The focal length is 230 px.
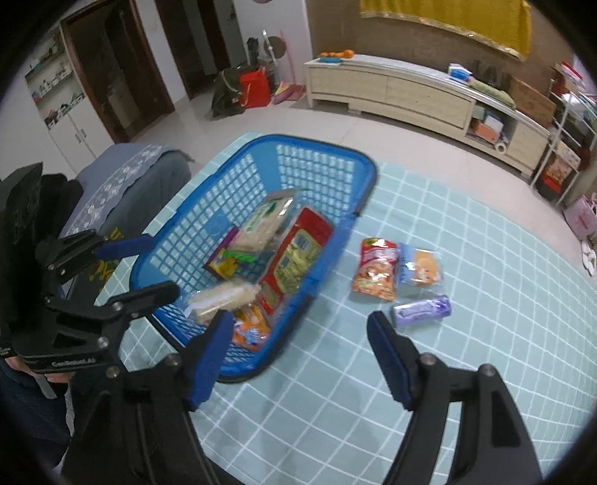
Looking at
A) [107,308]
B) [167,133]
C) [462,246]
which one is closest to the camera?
[107,308]

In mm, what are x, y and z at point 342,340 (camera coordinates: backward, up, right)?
(-257, -104, 51)

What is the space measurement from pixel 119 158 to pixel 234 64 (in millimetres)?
2826

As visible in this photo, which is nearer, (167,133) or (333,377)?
(333,377)

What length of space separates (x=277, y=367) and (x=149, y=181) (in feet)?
2.114

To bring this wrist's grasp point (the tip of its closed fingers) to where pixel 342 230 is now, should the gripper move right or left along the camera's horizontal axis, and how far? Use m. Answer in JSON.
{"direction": "right", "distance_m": 0.034}

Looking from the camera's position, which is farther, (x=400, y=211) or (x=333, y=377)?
(x=400, y=211)

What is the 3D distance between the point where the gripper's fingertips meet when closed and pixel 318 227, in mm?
147

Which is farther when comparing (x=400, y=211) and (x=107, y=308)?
(x=400, y=211)

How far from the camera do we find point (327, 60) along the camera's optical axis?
111.0 cm

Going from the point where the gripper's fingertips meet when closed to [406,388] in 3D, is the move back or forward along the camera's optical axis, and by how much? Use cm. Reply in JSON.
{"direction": "back", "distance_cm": 6.5}

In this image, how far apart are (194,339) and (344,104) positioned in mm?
1829

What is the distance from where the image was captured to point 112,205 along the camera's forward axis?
504 millimetres

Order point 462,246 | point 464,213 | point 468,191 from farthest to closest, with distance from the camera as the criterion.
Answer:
point 468,191 → point 464,213 → point 462,246

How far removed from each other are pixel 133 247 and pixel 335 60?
5.208 ft

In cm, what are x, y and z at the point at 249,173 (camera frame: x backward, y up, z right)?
(-29.5, 11.0, -6.9)

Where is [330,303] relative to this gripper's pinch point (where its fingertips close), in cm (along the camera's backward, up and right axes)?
(-15.5, -2.6, 3.7)

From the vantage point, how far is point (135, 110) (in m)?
2.281

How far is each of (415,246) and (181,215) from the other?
11.66 inches

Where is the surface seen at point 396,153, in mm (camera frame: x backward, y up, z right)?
(-1088, 551, 531)

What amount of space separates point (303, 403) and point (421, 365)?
20.6 cm

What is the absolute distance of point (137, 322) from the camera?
11.71 inches

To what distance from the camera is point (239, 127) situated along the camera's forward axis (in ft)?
4.756

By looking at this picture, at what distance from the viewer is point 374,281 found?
278mm

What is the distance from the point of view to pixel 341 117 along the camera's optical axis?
1.328 m

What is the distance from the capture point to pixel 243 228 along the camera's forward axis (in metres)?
0.296

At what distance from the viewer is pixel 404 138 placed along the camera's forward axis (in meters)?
1.148
